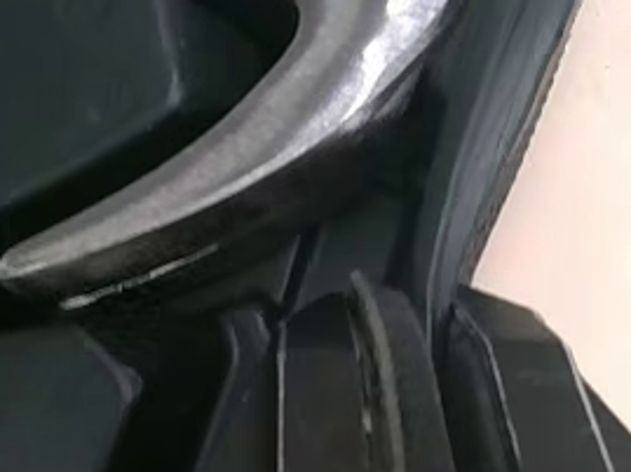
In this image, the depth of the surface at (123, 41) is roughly 9.8cm.
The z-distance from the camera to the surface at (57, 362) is 9.6cm.
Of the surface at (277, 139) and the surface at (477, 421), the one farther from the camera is the surface at (277, 139).
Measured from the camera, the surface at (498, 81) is 9.1cm away.
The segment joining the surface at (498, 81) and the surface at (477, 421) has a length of 3.6cm.
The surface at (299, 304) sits 9.9cm from the camera.
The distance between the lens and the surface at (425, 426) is 6.7cm.
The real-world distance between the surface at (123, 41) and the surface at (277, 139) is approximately 2.1cm.
